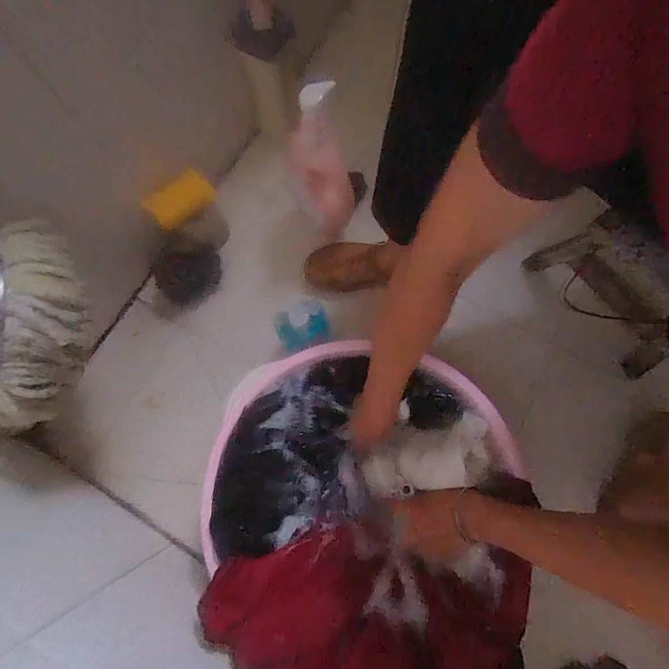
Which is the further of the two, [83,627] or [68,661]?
[83,627]

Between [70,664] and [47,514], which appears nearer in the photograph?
[70,664]

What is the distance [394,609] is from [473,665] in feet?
0.346

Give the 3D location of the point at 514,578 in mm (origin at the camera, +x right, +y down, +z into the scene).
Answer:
(211, 285, 426)

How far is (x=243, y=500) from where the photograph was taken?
0.431 metres

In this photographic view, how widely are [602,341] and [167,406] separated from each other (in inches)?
29.50

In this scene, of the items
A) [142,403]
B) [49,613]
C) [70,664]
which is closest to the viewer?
[70,664]

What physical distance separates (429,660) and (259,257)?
65.0 centimetres

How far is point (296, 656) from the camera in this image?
37.6 cm

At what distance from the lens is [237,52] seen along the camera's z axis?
0.601 m

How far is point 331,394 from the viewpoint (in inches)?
19.59

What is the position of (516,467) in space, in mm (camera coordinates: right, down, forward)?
(222, 163, 445)

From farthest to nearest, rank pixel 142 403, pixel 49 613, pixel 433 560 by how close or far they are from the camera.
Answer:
1. pixel 142 403
2. pixel 433 560
3. pixel 49 613

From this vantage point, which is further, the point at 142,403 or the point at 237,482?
the point at 142,403

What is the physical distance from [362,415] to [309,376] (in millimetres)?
92

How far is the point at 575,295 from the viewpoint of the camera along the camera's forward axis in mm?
594

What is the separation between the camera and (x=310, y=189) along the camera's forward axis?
0.593 m

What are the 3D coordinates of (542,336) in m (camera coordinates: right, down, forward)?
(0.372, 0.004, 0.653)

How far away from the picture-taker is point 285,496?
0.441 metres

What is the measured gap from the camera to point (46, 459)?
1.932 feet

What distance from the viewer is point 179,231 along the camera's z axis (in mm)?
654

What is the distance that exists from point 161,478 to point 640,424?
76.5 cm

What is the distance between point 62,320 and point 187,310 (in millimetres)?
322
